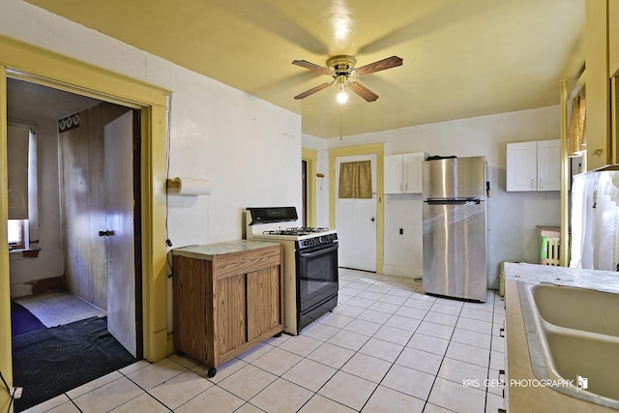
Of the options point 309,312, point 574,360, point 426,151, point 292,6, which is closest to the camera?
point 574,360

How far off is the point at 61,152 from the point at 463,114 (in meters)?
5.54

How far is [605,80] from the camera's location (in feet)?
3.20

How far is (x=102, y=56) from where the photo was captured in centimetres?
202

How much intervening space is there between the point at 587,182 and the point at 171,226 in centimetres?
311

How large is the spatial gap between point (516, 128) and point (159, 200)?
171 inches

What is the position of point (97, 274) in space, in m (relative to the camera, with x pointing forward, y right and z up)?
(3.42, -2.48, -0.79)

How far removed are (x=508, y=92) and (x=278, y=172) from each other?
2.68 meters

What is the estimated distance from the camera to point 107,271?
9.18 ft

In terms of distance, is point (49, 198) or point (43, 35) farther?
point (49, 198)

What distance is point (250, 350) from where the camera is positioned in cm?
252

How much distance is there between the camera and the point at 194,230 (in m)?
2.64

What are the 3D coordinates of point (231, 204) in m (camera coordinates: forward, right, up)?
(2.99, -0.79, 0.02)

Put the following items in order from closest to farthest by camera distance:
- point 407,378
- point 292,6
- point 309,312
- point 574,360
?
point 574,360
point 292,6
point 407,378
point 309,312

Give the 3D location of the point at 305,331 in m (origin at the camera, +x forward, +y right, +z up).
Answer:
(2.86, -0.04, -1.22)

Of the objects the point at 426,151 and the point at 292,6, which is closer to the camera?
the point at 292,6

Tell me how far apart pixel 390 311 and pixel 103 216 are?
328 centimetres

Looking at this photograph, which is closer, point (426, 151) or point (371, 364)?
point (371, 364)

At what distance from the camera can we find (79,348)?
8.25 feet

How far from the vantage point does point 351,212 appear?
5.21m

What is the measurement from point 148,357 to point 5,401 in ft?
2.72

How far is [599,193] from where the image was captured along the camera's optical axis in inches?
74.5

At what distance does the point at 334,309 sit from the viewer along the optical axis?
3.39 meters
